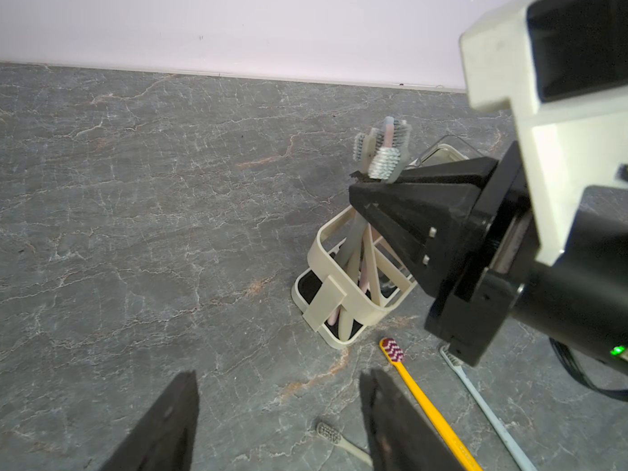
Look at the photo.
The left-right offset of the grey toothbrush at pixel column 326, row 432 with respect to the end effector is 5 centimeters to the right.
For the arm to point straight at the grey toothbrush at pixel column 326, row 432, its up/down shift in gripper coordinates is 19 centimeters down.
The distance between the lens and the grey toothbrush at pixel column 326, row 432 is 27 centimeters.
